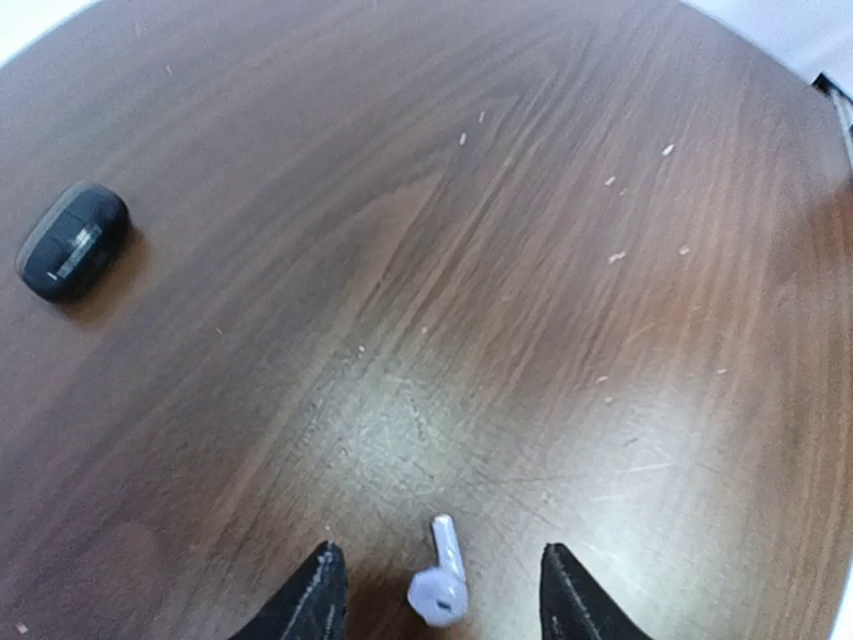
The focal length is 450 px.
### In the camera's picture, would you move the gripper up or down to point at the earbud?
Down

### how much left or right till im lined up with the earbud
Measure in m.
Left 0.002 metres

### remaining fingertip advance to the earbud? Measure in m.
0.012 metres

